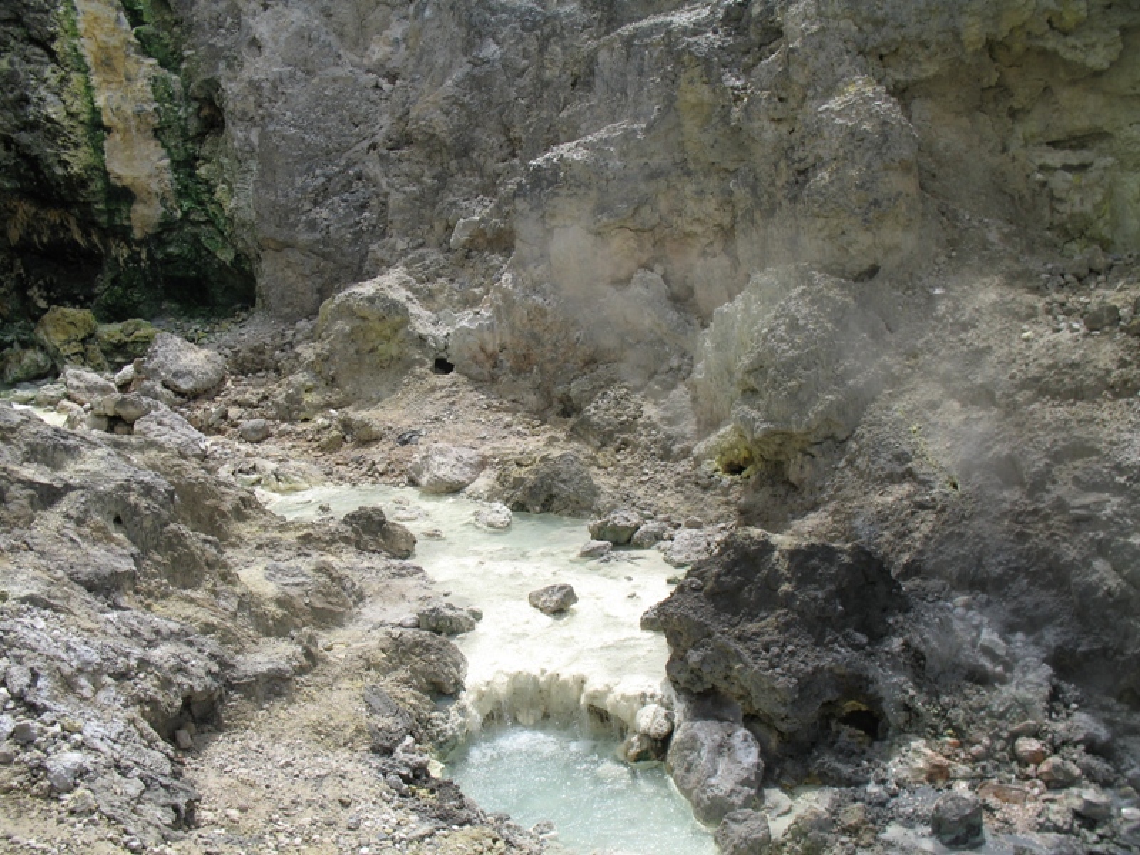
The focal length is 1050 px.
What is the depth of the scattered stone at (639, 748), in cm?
588.7
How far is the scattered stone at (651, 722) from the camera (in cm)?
596.9
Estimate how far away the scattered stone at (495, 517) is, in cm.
974.2
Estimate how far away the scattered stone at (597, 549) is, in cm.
863.3
